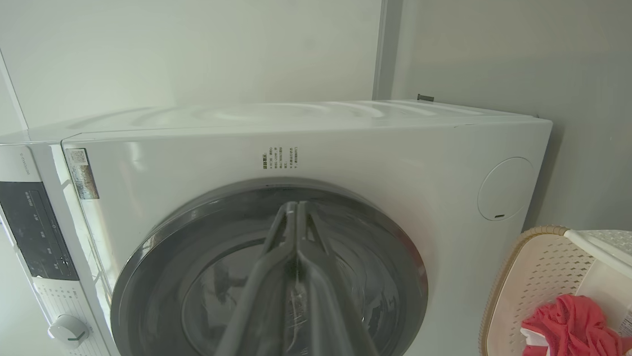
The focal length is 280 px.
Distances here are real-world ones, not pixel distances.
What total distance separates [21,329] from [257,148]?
1.359 meters

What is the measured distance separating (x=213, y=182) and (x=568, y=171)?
1.797ft

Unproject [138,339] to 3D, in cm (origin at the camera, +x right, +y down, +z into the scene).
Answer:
(-27.0, 24.5, 38.7)

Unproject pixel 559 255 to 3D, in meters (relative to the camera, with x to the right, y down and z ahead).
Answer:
(0.353, 0.112, 0.391)

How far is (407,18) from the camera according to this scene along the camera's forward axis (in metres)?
0.915

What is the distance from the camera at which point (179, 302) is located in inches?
15.92

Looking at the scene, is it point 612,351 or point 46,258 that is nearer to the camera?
point 612,351

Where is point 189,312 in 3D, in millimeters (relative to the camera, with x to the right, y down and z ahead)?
(-205, 217, 424)

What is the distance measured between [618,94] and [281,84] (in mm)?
764

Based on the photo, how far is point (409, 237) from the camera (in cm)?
42.4

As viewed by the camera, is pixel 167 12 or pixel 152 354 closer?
pixel 152 354

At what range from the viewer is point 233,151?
361 millimetres

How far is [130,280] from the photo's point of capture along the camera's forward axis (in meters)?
0.366

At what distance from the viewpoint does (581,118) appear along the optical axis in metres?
0.424

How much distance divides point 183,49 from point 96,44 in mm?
237

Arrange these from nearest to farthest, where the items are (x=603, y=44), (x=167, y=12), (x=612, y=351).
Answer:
(x=612, y=351) → (x=603, y=44) → (x=167, y=12)

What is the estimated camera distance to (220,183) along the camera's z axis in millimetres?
369

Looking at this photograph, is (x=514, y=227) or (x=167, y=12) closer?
(x=514, y=227)

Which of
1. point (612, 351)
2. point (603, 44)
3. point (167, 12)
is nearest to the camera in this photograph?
point (612, 351)

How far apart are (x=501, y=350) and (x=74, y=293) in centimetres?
71.8

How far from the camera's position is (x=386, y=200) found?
42.0 cm

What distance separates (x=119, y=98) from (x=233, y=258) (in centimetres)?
72.7

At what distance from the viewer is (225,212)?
363 millimetres
